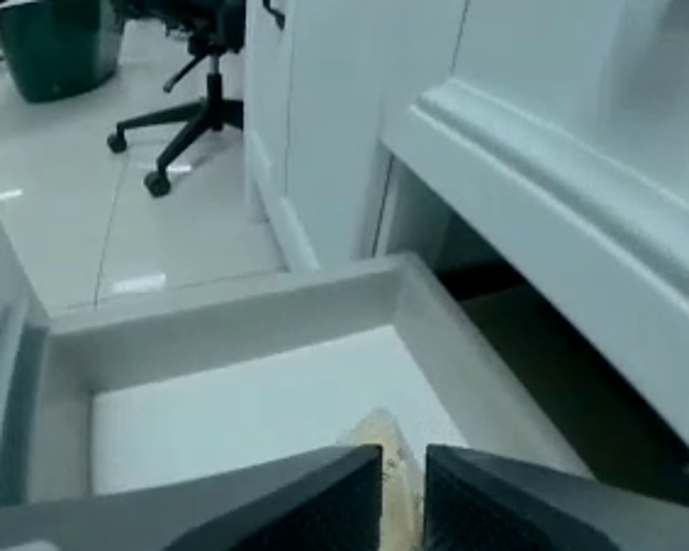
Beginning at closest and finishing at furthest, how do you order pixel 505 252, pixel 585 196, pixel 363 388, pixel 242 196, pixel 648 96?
pixel 648 96
pixel 585 196
pixel 505 252
pixel 363 388
pixel 242 196

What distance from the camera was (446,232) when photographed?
25.6 centimetres

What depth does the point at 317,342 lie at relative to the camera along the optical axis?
244mm

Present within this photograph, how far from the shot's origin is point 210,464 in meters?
0.187

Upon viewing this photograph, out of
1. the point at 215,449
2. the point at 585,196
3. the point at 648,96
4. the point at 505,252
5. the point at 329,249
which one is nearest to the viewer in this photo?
the point at 648,96

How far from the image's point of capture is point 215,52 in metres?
0.948

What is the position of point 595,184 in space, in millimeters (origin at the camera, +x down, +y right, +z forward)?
(-25, 66, 82)

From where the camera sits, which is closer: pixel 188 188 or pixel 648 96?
pixel 648 96

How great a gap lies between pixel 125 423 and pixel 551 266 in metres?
0.232

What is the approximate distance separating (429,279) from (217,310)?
131 millimetres

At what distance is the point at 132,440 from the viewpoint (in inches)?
7.47

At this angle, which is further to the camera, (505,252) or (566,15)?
(505,252)

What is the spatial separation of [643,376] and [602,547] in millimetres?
49

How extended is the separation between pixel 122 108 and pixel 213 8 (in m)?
1.033

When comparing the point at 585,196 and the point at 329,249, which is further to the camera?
the point at 329,249

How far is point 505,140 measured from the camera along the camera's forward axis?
110mm

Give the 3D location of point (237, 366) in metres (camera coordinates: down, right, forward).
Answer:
(0.057, -0.068, 0.227)

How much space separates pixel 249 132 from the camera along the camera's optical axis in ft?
2.341

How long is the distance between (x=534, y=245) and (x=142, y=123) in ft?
4.390

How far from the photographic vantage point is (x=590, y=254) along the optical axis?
0.085 metres

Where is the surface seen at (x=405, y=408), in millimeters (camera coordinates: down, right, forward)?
(83, 37, 218)

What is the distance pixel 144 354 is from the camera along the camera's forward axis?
20.0cm

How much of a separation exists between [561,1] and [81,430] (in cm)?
28.9
